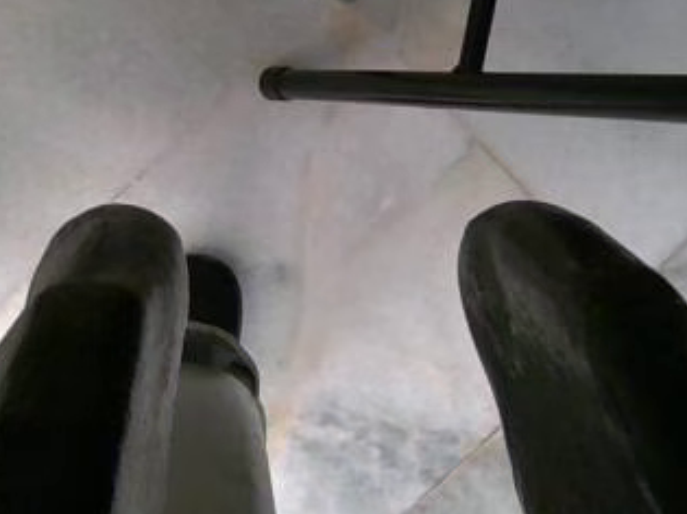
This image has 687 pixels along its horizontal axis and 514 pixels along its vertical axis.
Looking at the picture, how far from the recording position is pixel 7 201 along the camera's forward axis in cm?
61.2

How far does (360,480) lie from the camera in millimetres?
663

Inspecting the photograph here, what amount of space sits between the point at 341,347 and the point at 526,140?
0.200m

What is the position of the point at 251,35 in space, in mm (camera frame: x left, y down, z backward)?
(64, -156, -609)

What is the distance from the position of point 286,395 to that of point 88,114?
24.7cm

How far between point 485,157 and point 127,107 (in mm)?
257

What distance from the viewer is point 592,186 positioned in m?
0.648

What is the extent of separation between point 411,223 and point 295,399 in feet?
0.502

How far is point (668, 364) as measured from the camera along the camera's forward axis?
0.232 ft

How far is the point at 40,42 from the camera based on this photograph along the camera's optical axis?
1.958 feet

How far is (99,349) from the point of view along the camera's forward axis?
7.1 cm

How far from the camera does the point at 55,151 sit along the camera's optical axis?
0.609m

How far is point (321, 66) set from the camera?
0.617 meters

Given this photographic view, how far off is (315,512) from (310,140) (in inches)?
10.73

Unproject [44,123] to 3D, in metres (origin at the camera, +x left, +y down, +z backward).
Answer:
(0.211, -0.094, -0.606)

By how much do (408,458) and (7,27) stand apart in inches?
16.61

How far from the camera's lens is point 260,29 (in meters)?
0.609

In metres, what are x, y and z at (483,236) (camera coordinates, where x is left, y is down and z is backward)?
(-0.016, -0.003, -0.104)
